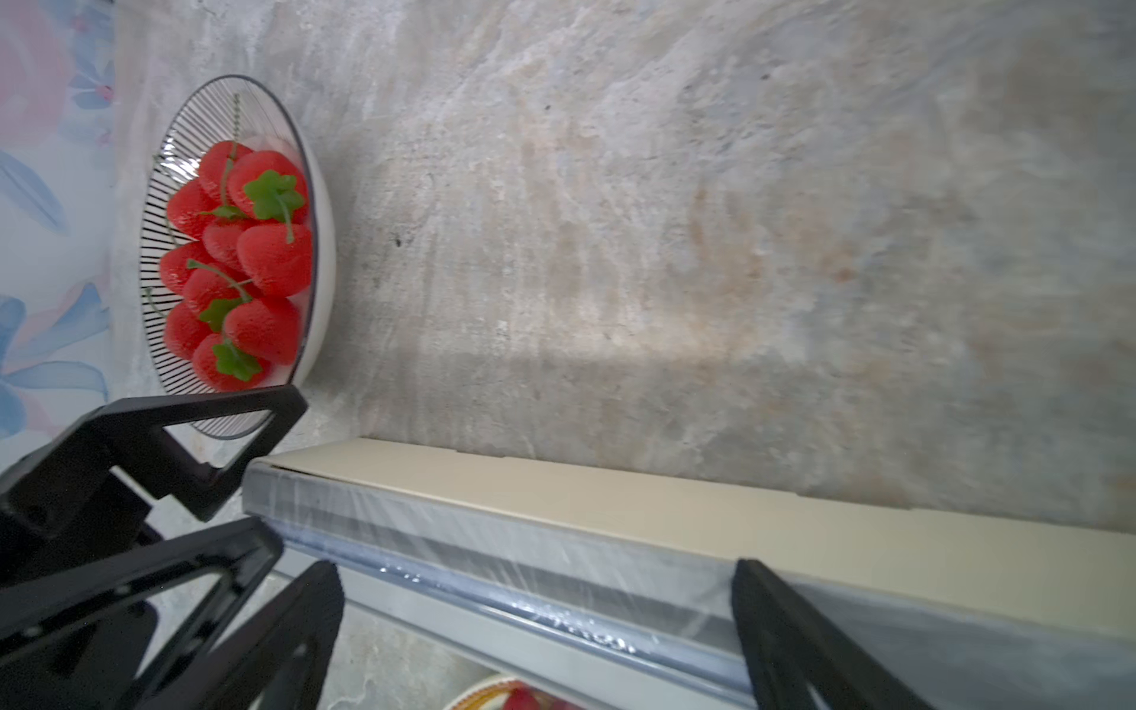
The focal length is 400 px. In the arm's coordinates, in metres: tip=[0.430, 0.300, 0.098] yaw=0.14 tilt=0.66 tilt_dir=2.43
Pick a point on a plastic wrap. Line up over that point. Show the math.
Plastic wrap: at (629, 600)
Spot straight below the gripper: (583, 542)
Error right in the picture: about 0.015 m
Error up in the picture: about -0.011 m
Picture right, in the arm's axes = (cos(yaw), sin(yaw)) = (cos(0.14), sin(0.14)) = (0.990, 0.140)
Picture up, in the arm's axes = (-sin(yaw), cos(yaw)) = (-0.140, 0.990)
Move = error right * picture right + error up * picture up = 0.015 * (0.990, 0.140) + (-0.011) * (-0.140, 0.990) = (0.016, -0.009) m
Goal = tip + move = (0.430, 0.300) + (0.016, -0.009) = (0.446, 0.291) m
Length of the move = sqrt(0.016^2 + (-0.009)^2) = 0.018 m
Lined up to begin with (within 0.02 m)? 0.018 < 0.02, so yes
